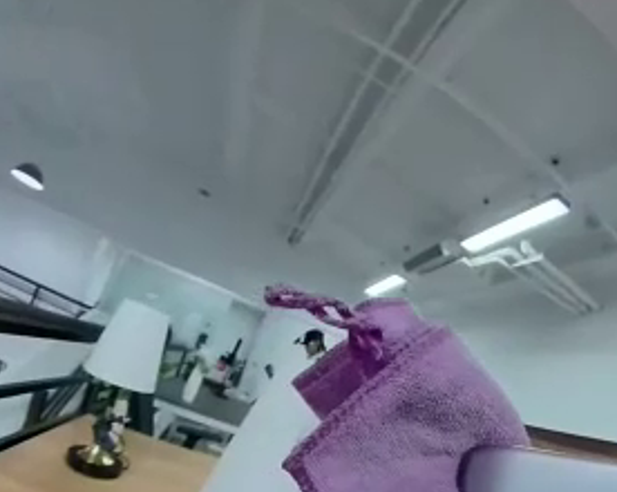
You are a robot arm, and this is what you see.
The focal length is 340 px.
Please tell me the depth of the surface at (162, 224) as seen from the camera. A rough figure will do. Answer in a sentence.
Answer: I'd say 21 ft.
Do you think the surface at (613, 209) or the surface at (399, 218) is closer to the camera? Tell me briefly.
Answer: the surface at (613, 209)
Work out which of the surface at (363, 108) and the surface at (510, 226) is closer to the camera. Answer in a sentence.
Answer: The surface at (510, 226) is closer to the camera.
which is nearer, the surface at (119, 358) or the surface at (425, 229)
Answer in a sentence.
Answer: The surface at (119, 358) is closest.
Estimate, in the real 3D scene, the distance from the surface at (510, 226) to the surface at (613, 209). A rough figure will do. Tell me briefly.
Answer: Roughly 3 ft in a straight line.
